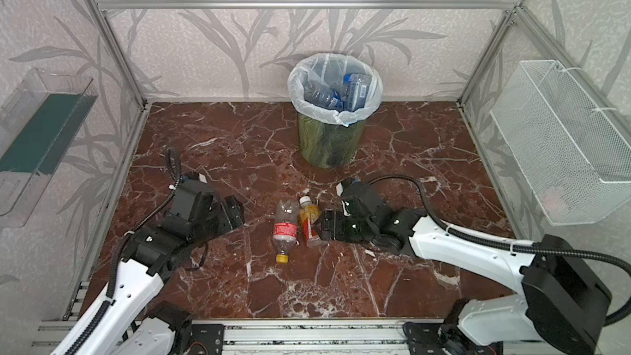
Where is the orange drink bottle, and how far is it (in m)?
(309, 212), 0.898 m
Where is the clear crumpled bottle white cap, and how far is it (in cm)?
(316, 91), 97.8 cm
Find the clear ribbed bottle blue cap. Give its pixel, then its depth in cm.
(358, 85), 91.3 cm
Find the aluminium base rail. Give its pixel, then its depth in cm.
(213, 354), 73.3 cm
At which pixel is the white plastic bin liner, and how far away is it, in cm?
(334, 65), 98.8 cm
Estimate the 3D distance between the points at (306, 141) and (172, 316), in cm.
53.9
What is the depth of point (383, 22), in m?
1.057
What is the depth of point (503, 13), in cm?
101.8
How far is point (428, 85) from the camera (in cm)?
125.2
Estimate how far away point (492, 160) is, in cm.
113.2
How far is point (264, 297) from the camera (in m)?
0.817
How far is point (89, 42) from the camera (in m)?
0.979
